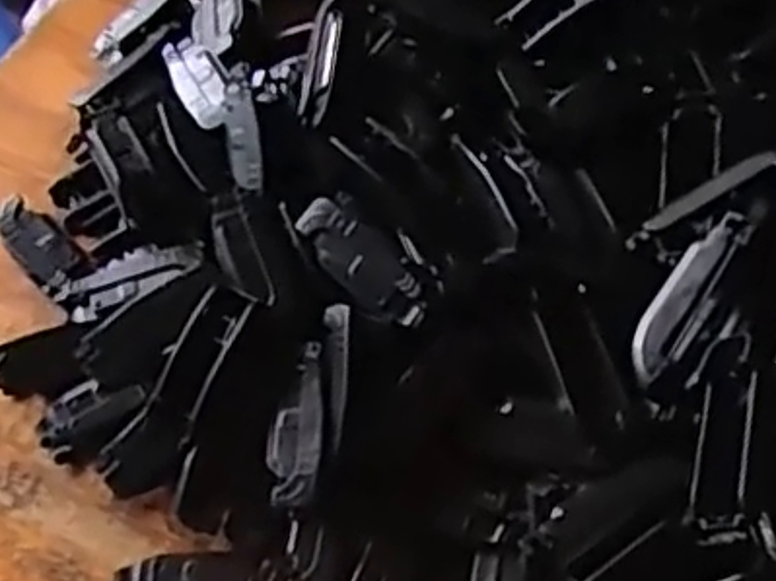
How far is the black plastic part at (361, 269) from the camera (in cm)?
31.7
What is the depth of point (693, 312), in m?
0.30
